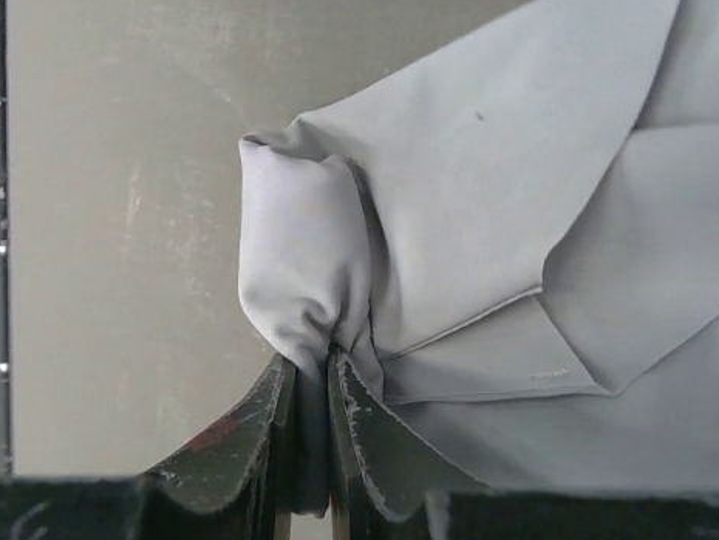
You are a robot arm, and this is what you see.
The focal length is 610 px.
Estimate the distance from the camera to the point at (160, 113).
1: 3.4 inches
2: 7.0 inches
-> 2
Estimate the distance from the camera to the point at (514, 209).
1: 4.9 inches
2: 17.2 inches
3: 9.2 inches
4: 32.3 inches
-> 1
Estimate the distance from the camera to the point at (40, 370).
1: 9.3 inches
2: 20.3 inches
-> 1
